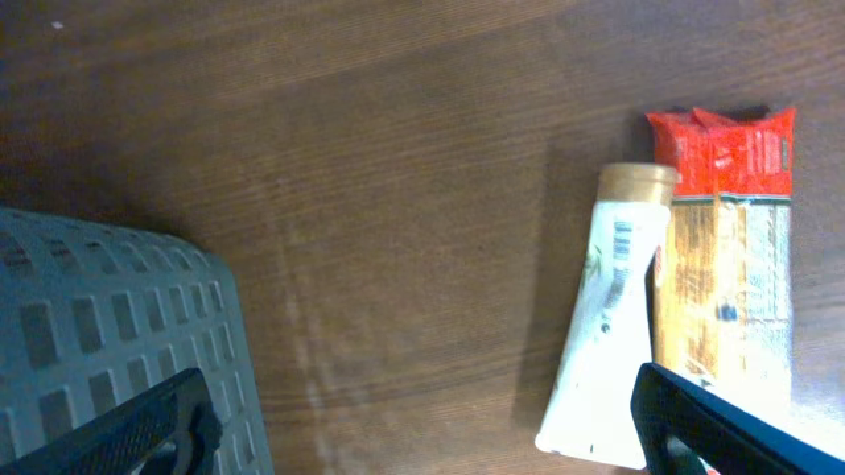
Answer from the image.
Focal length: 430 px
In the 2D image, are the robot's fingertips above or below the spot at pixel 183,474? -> In the 2D image, the robot's fingertips are above the spot at pixel 183,474.
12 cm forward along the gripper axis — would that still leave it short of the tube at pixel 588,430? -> yes
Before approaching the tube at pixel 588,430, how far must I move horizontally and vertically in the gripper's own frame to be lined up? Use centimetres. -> The in-plane displacement from the gripper axis to the tube at pixel 588,430 amounts to 11.9 cm right and 18.8 cm down.
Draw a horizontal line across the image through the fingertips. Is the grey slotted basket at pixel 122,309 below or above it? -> The grey slotted basket at pixel 122,309 appears above the fingertips in the image.
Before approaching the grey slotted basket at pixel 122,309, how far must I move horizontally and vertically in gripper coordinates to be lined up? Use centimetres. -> The gripper should go 15.5 cm left and 5.6 cm down.
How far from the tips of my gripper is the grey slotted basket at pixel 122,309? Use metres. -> Something like 0.197 m.
